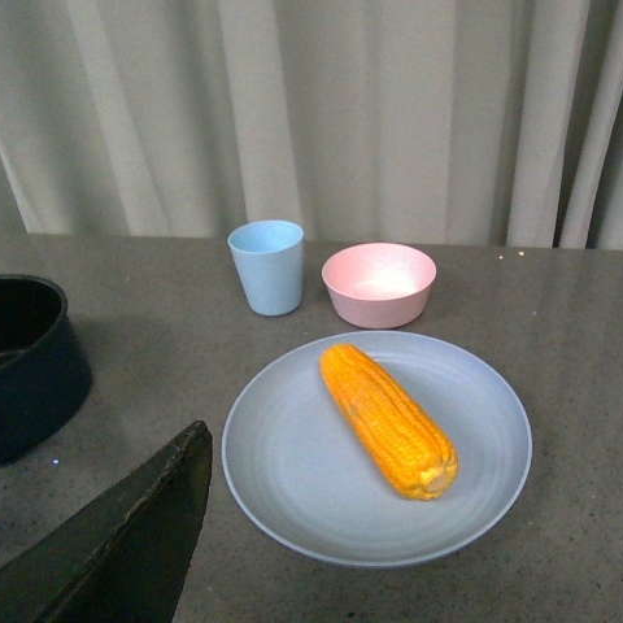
The corn within 20 centimetres of the fingers' ends? -> no
